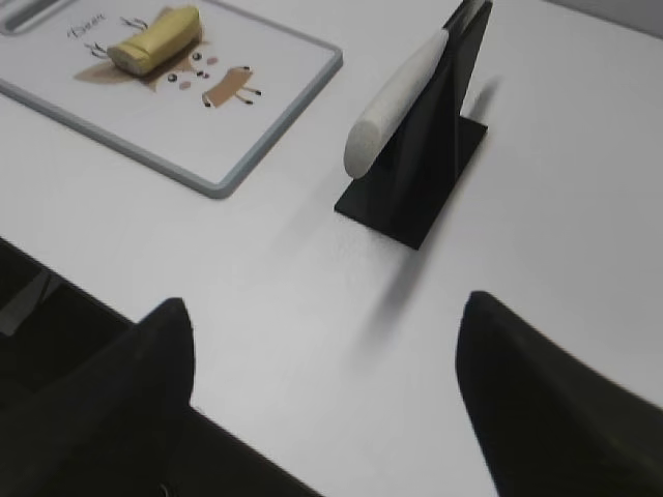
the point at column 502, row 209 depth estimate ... 0.429 m.
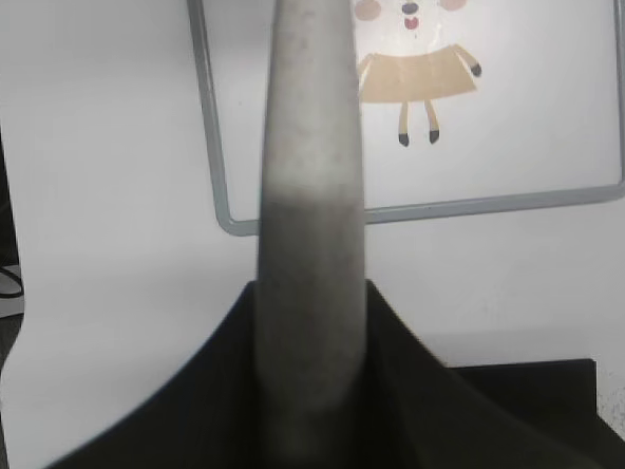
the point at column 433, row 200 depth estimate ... 0.277 m.
